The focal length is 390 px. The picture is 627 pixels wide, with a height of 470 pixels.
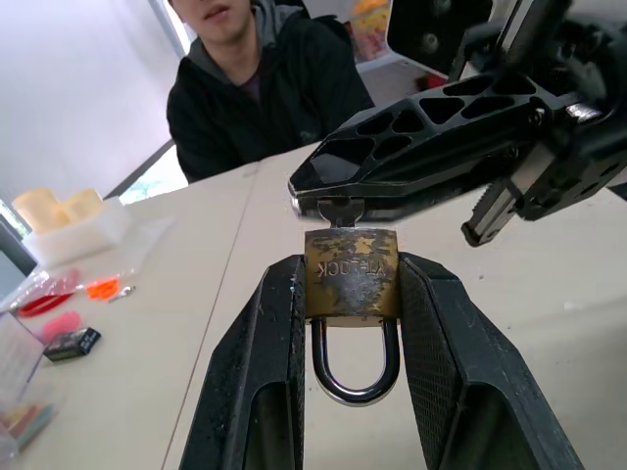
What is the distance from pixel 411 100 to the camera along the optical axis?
0.345 ft

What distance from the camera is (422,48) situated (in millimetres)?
156

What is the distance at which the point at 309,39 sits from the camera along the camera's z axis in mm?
833

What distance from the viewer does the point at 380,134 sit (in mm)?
100

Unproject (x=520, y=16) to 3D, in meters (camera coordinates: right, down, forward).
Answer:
(0.055, -0.059, 0.101)

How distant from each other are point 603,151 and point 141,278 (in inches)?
19.28

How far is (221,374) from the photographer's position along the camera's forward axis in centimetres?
6.3

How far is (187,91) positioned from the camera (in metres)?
0.87

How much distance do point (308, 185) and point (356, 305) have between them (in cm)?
3.5

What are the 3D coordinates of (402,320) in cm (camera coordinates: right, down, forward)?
(2.1, 2.0, 9.2)

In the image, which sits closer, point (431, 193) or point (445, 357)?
point (445, 357)

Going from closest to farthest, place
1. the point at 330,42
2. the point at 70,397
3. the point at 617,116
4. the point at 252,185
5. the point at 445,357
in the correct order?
the point at 445,357 → the point at 617,116 → the point at 70,397 → the point at 252,185 → the point at 330,42

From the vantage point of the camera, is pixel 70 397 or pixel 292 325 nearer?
pixel 292 325

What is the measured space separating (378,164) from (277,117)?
0.81 metres

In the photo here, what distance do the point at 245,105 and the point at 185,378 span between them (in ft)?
2.26

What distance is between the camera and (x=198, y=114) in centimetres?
86.4

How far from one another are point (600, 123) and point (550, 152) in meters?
0.01

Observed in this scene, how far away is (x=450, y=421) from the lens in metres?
0.06

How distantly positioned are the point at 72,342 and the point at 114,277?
143 millimetres

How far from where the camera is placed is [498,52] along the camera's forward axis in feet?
0.36

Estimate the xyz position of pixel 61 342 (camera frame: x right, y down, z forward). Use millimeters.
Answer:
(-250, 105, 378)

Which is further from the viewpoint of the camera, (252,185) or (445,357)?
(252,185)

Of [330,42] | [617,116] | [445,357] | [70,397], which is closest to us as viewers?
[445,357]
